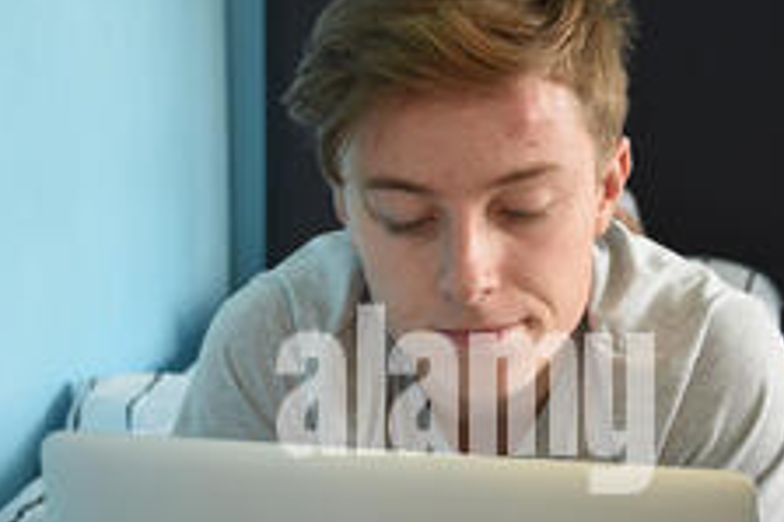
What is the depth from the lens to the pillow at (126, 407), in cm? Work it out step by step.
Opposite edges: (71, 404), (180, 404)
Actual size parallel to the image plane ≈ 13.7 cm
Size in the image = 180 - 71 = 109 px
Focal length ≈ 1430 px
Depth = focal length × actual size / size in the image = 1430 × 13.7 / 109 = 179.7 cm
